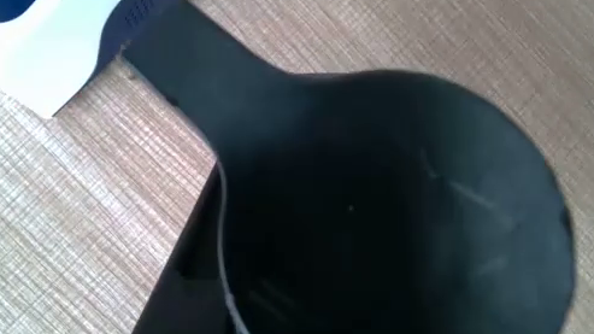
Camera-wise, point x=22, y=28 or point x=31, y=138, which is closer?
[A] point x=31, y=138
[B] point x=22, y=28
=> B
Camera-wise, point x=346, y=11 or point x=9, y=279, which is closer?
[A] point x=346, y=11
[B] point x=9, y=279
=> B
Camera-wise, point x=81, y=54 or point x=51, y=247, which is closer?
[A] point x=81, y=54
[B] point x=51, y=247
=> A
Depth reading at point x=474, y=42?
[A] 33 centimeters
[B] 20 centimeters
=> B
